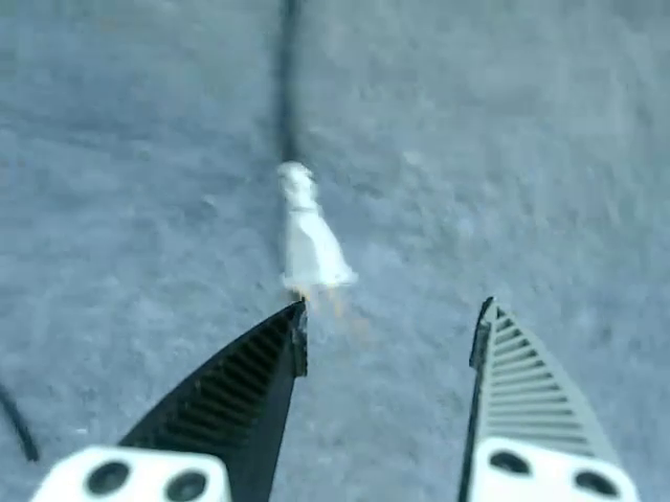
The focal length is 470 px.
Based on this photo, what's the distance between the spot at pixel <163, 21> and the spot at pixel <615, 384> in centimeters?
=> 20 centimetres
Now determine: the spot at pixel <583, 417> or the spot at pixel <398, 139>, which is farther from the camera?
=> The spot at pixel <398, 139>
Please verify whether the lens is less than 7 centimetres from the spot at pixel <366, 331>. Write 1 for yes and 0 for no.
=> 0
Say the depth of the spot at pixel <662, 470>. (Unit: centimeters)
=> 17 centimetres
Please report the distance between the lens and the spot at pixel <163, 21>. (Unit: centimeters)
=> 16 centimetres
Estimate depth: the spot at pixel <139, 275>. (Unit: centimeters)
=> 17 centimetres
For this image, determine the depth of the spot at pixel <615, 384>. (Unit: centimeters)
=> 17 centimetres
